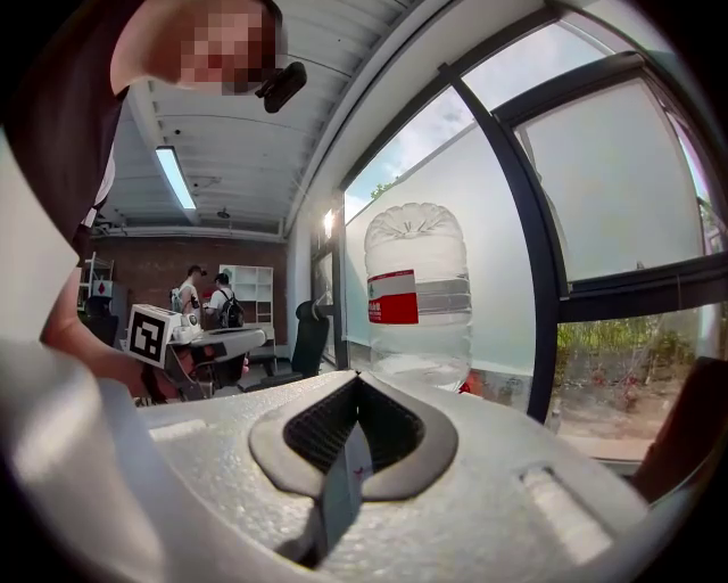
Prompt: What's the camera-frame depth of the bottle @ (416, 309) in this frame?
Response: 0.297 meters

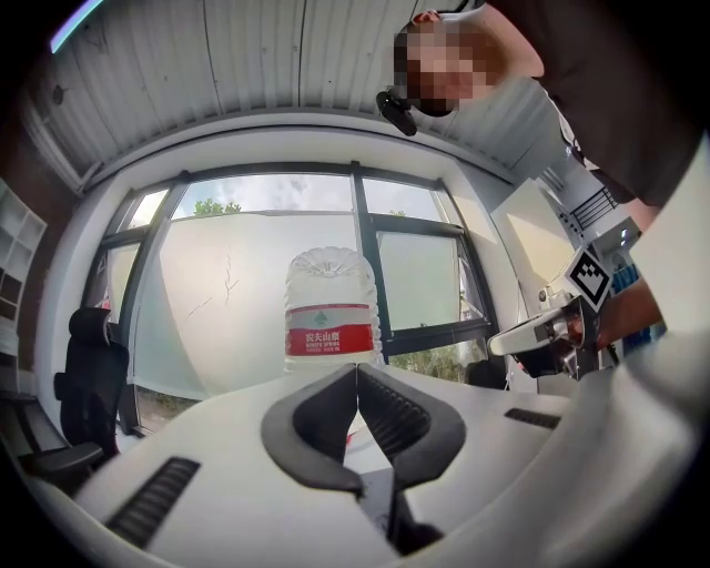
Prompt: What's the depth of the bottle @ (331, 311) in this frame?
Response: 0.322 meters

